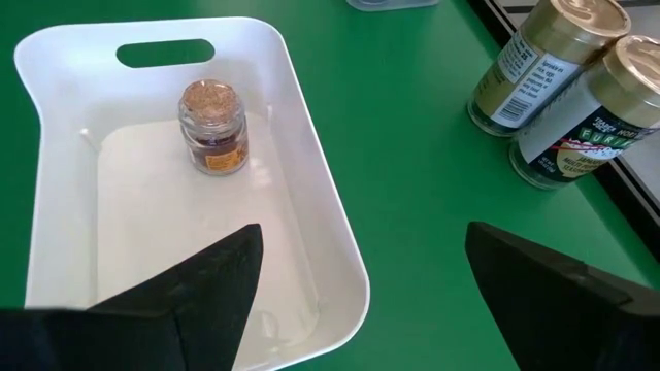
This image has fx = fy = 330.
Gust hitting the tan-lidded spice jar at 211,109 on its centre-facing side: would it move left or right in the photo? left
In the camera's view, which way would the yellow-lidded spice jar at 571,29 need to slide to line up with the tan-lidded spice jar at 211,109: right or left? left
Which direction in the picture, left or right, would the yellow-lidded spice jar at 571,29 travel if it were pushed directly away from the gripper? right
